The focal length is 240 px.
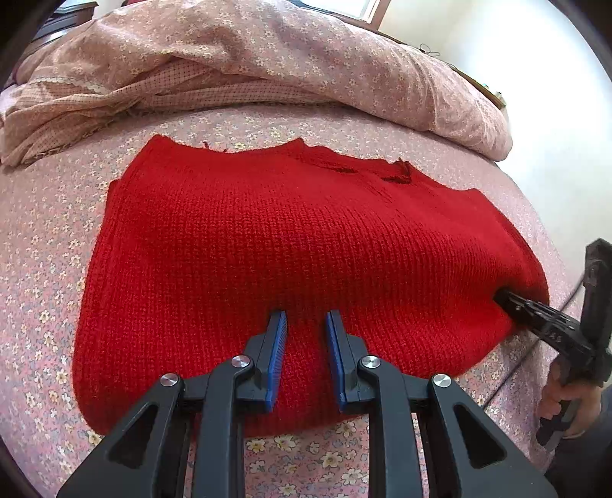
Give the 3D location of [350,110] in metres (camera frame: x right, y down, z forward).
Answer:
(0.077, -0.259, 0.353)

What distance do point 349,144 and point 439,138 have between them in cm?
31.3

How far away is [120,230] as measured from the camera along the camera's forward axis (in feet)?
0.33

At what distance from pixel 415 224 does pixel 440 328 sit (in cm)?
7.1

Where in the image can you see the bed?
(50, 306)

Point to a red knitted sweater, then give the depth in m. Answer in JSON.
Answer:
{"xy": [298, 252], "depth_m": 0.113}

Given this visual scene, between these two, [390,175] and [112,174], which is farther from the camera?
[390,175]

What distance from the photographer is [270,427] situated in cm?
8.9

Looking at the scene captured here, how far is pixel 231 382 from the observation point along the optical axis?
6.6 centimetres

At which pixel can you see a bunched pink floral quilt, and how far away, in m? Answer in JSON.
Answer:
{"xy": [267, 57], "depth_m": 0.211}

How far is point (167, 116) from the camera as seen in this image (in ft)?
0.75

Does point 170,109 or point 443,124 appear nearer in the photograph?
point 170,109

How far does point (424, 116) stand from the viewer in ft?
1.17

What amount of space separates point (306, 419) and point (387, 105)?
0.44 m

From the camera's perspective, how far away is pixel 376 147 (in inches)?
11.90

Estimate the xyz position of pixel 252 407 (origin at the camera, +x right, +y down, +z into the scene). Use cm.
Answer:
(-1.8, 5.0, 6.6)

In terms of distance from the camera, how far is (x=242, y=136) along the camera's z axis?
232mm

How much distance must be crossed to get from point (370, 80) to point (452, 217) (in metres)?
0.25

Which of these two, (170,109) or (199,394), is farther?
(170,109)

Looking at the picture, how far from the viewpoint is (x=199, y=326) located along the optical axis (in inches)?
3.91
